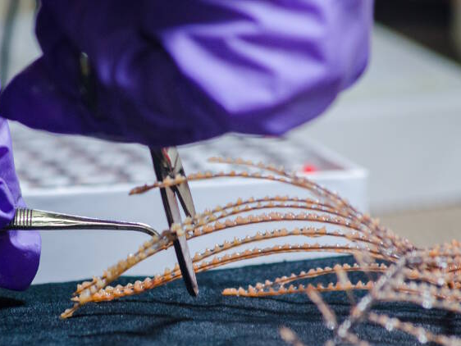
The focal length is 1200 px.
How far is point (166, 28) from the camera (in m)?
0.28
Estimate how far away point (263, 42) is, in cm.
27.1
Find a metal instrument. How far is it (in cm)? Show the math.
Pixel: (172, 211)
Opposite edges: (164, 147), (192, 295)
Apparent span = sqrt((192 - 164)**2 + (295 - 147)**2) = 151 px
True span ~ 4.4 cm
Distance from the camera = focal length * true span / apparent span = 1200 * 4.4 / 151 = 35.0 cm
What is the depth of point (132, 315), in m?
0.35
